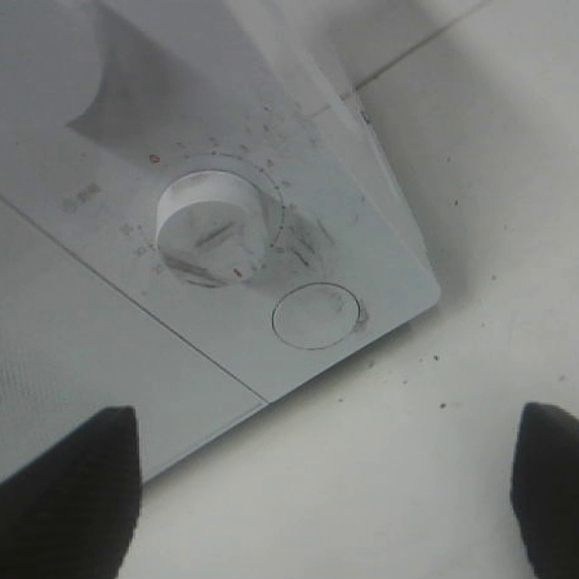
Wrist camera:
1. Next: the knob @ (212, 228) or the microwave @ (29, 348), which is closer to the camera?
knob
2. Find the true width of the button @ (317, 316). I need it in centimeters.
3.5
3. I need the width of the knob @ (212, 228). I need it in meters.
0.035
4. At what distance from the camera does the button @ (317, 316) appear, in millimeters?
259
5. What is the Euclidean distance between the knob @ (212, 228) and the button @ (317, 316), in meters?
0.070
